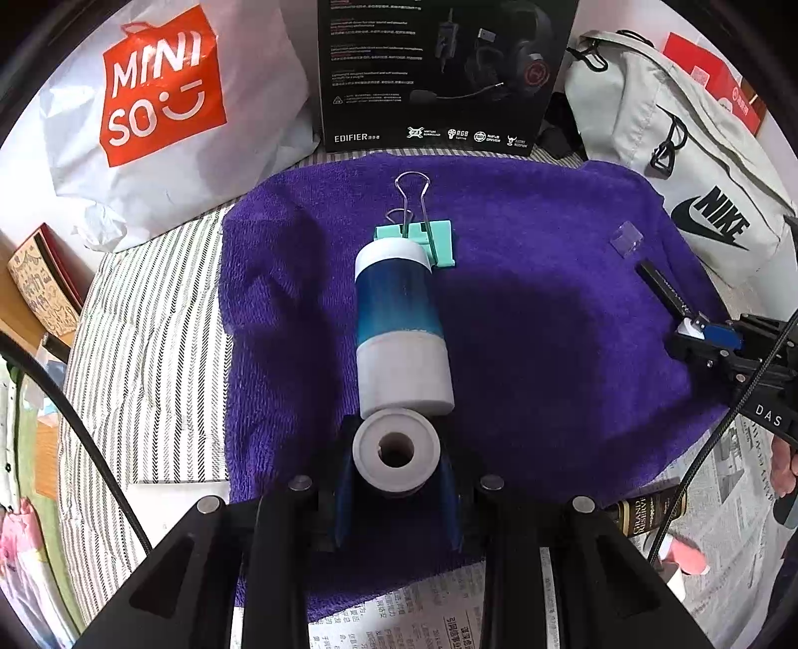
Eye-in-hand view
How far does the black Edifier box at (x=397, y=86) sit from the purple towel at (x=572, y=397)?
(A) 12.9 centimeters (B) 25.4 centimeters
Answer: (B) 25.4 centimeters
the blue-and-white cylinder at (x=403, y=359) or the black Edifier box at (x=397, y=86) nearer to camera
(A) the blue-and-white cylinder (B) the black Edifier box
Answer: (A) the blue-and-white cylinder
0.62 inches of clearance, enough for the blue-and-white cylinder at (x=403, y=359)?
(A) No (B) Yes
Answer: (A) No
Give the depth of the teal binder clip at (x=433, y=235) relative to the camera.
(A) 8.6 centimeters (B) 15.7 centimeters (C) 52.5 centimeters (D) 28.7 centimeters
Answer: (B) 15.7 centimeters
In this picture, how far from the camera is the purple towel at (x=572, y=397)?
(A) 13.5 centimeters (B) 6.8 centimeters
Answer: (A) 13.5 centimeters
